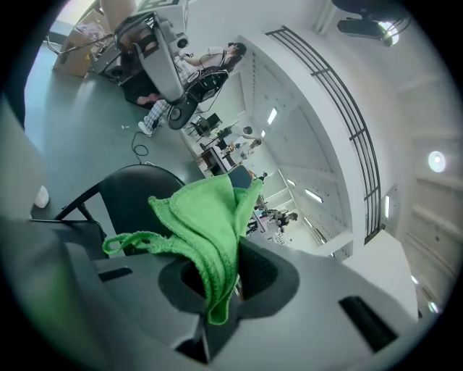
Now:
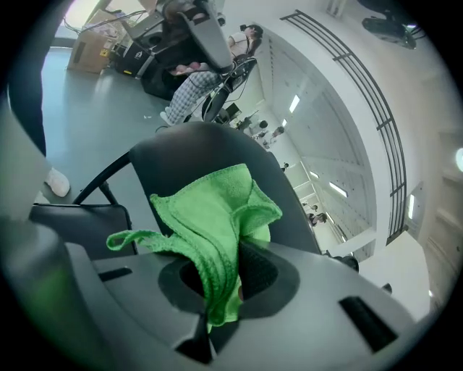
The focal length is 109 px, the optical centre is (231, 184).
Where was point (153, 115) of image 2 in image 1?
[130, 125]
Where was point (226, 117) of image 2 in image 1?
[207, 126]
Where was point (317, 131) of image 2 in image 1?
[293, 142]
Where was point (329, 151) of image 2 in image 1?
[304, 160]
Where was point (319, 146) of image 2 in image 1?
[295, 155]
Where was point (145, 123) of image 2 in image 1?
[122, 133]
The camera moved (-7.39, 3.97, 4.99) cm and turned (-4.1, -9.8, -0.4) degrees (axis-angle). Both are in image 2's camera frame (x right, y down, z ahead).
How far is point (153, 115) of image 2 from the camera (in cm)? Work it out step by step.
Match in image 1: (130, 125)
Lens distortion: too large to triangulate
Depth ≈ 100.8 cm
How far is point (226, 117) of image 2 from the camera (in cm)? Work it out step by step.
Match in image 1: (207, 126)
Lens distortion: too large to triangulate
Depth ≈ 328.7 cm
